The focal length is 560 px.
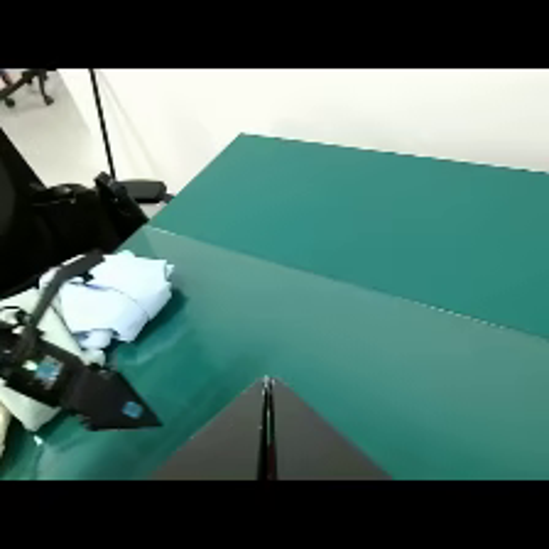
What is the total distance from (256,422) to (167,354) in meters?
0.728

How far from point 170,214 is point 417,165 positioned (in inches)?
18.93

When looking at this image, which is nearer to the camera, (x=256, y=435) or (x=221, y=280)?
(x=256, y=435)

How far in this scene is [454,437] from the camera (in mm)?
622

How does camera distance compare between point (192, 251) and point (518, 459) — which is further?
point (192, 251)

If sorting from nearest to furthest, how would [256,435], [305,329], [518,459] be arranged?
[256,435] < [518,459] < [305,329]

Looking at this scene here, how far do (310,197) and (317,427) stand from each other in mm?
942

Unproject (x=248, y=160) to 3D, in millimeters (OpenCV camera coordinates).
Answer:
(23, -310, 1201)

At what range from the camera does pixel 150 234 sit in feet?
3.627

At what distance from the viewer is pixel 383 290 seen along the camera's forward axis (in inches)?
32.10

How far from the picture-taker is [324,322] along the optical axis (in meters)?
0.804

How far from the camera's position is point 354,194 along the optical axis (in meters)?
1.004

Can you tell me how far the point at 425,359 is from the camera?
71.0cm

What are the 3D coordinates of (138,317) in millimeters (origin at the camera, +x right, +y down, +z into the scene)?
(-161, 19, 907)

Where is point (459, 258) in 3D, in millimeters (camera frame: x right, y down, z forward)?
(322, -68, 818)

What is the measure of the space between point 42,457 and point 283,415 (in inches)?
28.16

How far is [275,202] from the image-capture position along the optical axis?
105.7 cm

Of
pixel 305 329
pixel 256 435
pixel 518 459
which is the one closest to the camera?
pixel 256 435

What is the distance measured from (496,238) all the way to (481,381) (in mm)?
263

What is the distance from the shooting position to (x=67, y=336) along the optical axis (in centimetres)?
90.9

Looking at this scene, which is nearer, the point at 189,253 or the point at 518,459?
the point at 518,459

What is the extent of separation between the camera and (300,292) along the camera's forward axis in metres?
0.863

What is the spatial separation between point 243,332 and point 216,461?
725 mm
